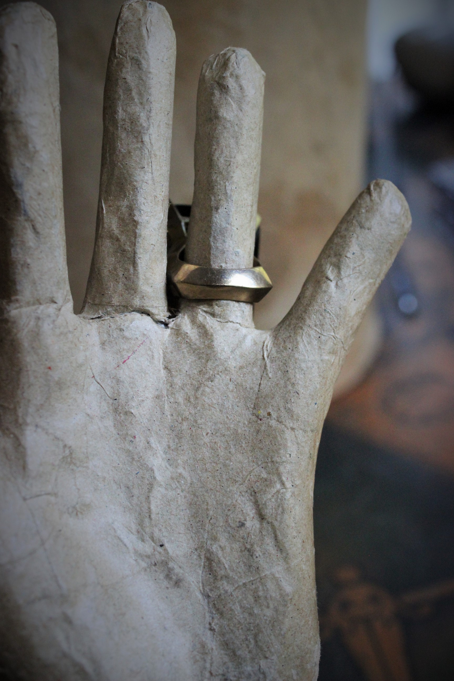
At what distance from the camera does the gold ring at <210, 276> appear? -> It's roughly 15.3 centimeters from the lens.
